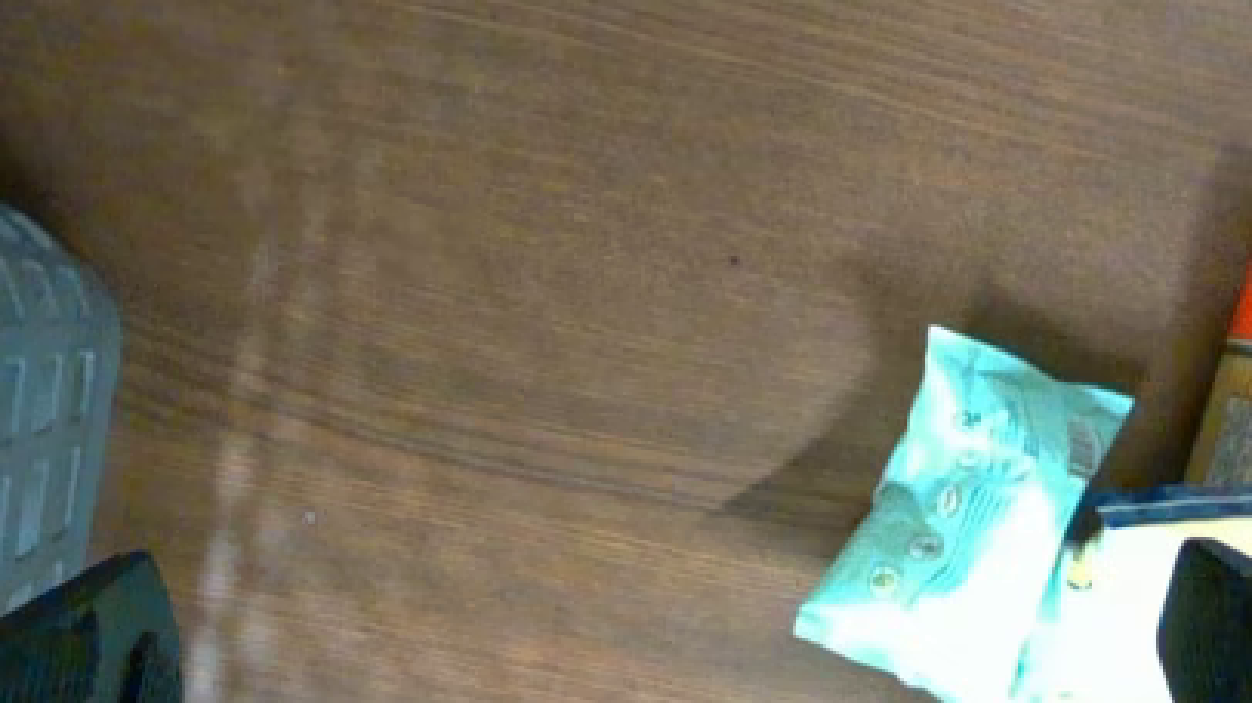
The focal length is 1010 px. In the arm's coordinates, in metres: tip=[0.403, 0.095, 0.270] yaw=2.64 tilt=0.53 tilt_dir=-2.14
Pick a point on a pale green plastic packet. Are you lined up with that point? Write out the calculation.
Pale green plastic packet: at (935, 590)
Going straight down, the gripper lands at: (641, 394)
Gap right in the image ≈ 0.099 m
Gap up in the image ≈ -0.061 m
Image right, in the arm's axes = (cos(yaw), sin(yaw)) = (cos(2.64), sin(2.64)) = (-0.877, 0.481)
Image up, in the arm's axes = (-sin(yaw), cos(yaw)) = (-0.481, -0.877)
Move = gap right · image right + gap up · image up = 0.099 · (-0.877, 0.481) + (-0.061) · (-0.481, -0.877) = (-0.057, 0.101) m
Target = tip + move = (0.403, 0.095) + (-0.057, 0.101) = (0.346, 0.196) m
Distance to move = √((-0.057)² + 0.101²) = 0.116 m
Lined up (within 0.02 m)? 0.116 ≥ 0.02, so no
